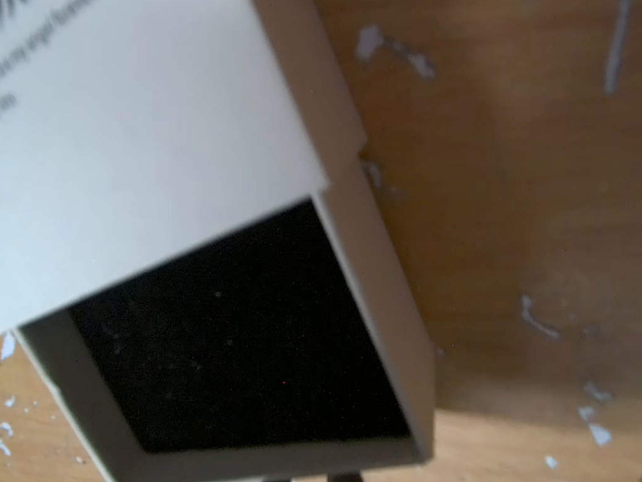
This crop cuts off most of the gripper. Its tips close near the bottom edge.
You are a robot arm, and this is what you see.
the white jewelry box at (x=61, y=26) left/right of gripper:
left
